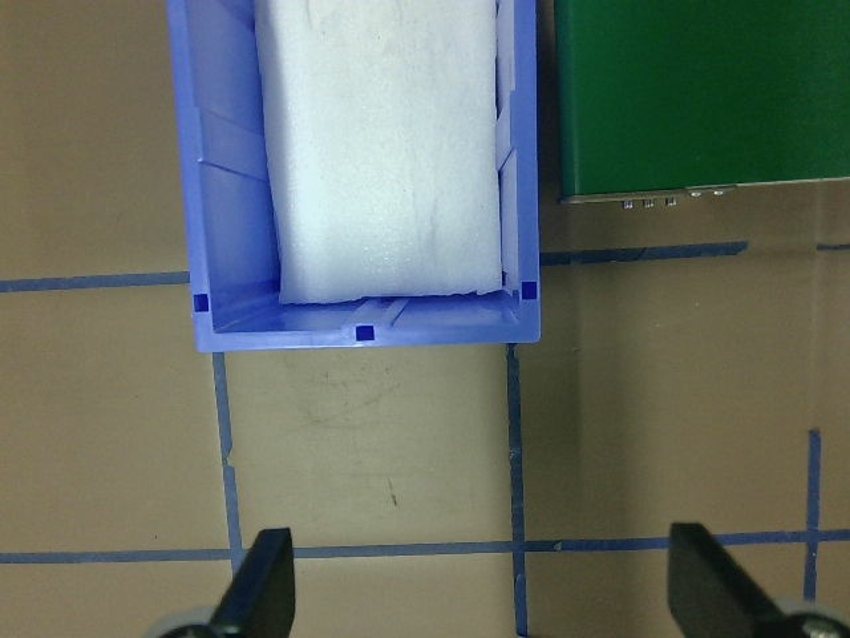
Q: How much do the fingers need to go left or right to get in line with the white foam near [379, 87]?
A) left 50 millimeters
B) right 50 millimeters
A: A
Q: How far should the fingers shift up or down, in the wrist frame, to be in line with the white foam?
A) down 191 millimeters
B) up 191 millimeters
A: B
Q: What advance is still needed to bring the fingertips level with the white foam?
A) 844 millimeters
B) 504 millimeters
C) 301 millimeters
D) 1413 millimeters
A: C
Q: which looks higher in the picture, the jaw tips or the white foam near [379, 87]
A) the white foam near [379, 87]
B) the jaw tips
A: A
